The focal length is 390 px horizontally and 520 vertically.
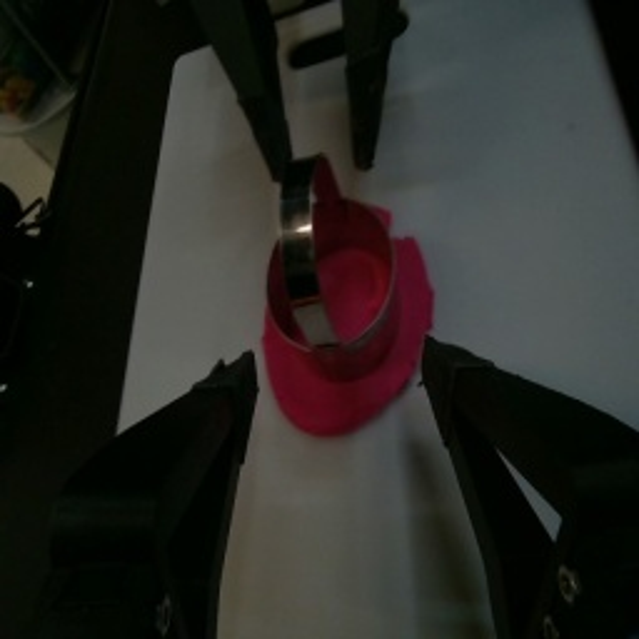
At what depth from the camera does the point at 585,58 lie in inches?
8.55

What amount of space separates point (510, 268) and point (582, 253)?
0.03 meters

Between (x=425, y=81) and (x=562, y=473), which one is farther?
(x=425, y=81)

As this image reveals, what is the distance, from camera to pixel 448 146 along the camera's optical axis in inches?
8.99

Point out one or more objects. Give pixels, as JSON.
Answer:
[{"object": "dough", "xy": [348, 325]}, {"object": "cutter", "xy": [300, 238]}]

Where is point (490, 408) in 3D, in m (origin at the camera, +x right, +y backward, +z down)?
(0.043, -0.097, 0.016)

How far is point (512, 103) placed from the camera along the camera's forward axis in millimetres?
224

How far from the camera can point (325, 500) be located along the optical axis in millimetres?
187

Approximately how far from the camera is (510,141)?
0.22m

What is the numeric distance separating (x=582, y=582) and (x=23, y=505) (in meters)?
0.29

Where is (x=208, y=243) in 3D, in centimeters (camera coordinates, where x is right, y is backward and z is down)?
(-7.3, -26.4, -3.9)

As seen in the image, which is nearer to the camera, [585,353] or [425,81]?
[585,353]

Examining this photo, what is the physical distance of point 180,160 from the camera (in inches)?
11.86

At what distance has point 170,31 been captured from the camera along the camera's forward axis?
0.36 metres

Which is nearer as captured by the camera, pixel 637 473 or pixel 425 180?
pixel 637 473

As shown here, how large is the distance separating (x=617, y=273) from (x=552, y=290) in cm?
2.7

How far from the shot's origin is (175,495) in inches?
3.08

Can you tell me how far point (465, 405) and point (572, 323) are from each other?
9.7cm
